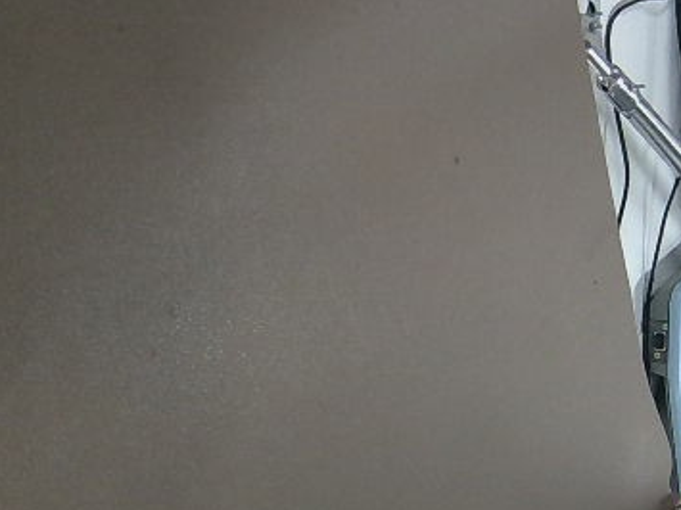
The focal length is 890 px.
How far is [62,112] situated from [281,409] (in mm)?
99

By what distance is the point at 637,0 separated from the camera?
66.2 cm

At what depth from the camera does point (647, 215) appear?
0.681m

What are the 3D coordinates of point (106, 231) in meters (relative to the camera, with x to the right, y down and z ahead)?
(-0.053, -0.005, 0.205)

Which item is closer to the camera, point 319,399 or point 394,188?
point 319,399

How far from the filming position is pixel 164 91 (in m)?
0.217

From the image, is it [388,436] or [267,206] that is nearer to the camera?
[267,206]

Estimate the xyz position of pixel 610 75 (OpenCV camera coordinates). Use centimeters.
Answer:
(18.0, -12.0, 59.1)

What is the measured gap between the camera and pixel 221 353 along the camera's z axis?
0.756 ft

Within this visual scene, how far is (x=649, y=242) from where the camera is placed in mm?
686

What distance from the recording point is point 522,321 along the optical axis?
34.5 centimetres

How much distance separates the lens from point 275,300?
0.245 metres

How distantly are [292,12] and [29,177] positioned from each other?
0.093m

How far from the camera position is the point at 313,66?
10.05 inches

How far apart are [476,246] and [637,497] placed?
194 millimetres

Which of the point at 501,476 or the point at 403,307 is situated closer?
the point at 403,307

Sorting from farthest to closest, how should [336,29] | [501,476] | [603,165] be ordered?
[603,165]
[501,476]
[336,29]

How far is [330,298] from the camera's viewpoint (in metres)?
0.262

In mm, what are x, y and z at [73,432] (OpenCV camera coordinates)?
(-59, 39, 199)

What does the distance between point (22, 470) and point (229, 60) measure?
11.1 cm

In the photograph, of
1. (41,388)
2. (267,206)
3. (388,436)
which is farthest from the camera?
(388,436)

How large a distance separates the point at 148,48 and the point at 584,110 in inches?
8.79

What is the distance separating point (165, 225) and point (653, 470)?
0.326 meters
